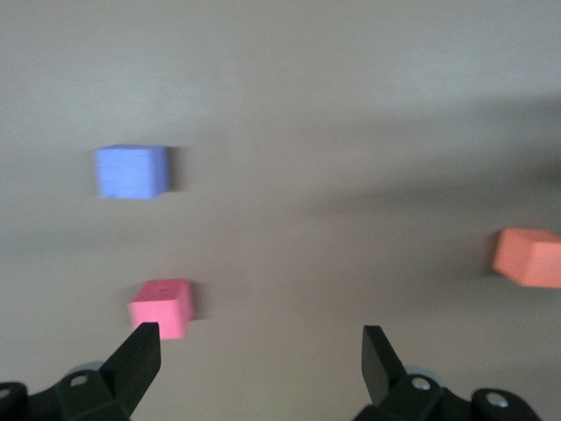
Give me the direct distance from pixel <404, 388> to pixel <422, 125>.
A: 84.9 centimeters
B: 41.8 centimeters
C: 20.5 centimeters
B
Give me the direct distance from pixel <168, 31> to pixel <479, 37>.
A: 80.7 centimeters
B: 353.3 centimeters
C: 38.6 centimeters
D: 168.8 centimeters
C
Give me the direct distance from pixel <43, 119> to pixel <255, 41>.
A: 28.7 centimeters
B: 15.5 centimeters
A
